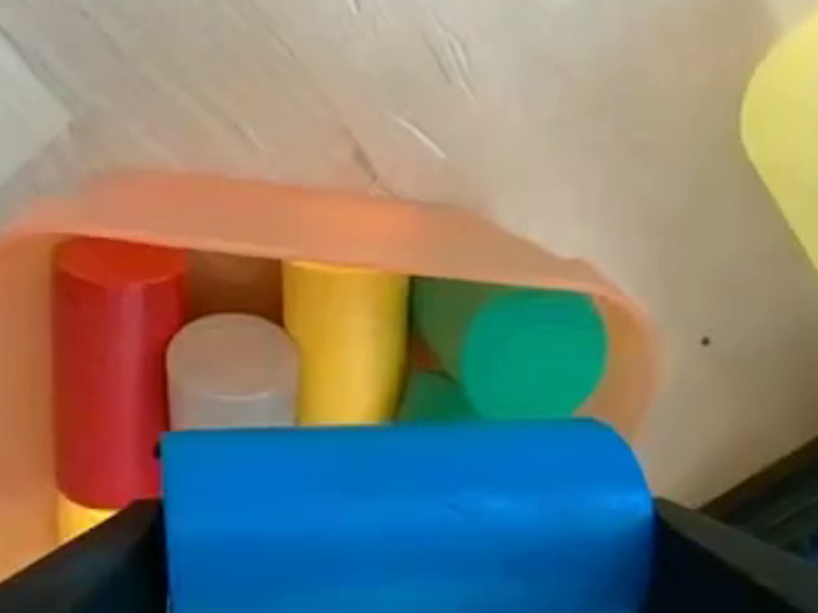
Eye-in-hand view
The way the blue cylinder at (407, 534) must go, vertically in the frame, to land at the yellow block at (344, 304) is up.
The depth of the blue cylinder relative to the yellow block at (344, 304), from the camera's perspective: closer.
